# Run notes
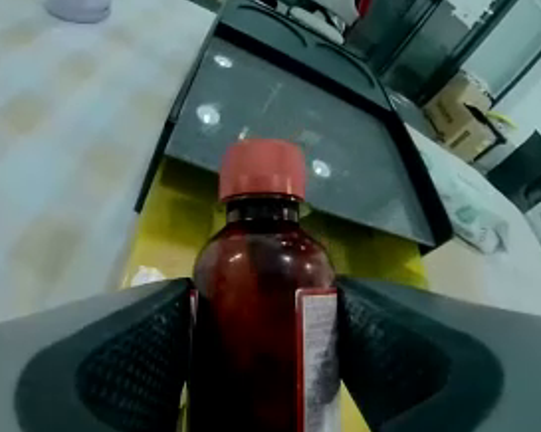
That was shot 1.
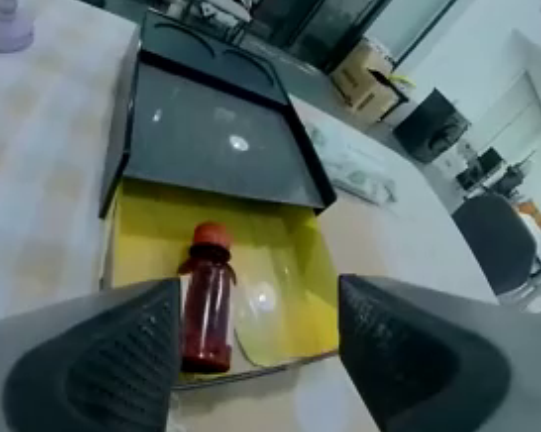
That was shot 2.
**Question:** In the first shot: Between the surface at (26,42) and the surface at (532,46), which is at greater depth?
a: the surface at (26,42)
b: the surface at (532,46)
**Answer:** b: the surface at (532,46)

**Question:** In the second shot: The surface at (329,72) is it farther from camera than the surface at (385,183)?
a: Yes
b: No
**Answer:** a: Yes

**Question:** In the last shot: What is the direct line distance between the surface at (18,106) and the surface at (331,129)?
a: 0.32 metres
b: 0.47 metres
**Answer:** b: 0.47 metres

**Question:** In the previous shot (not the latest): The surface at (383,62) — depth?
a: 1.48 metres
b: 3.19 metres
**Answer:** b: 3.19 metres

